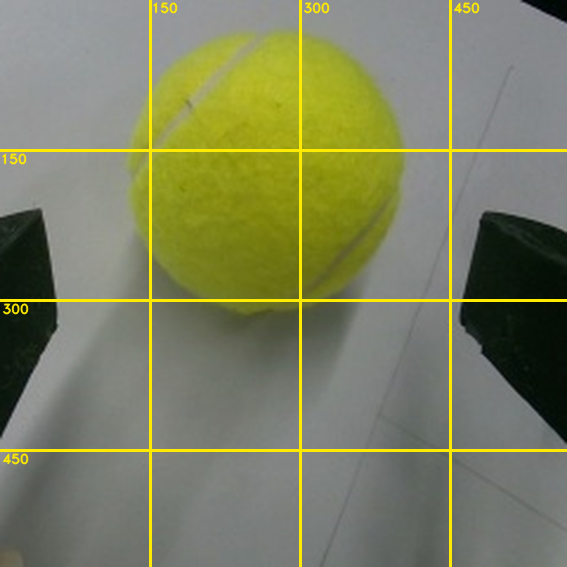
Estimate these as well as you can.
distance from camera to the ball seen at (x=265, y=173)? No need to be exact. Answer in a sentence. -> I'd estimate 10 cm.
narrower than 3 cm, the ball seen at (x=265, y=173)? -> No.
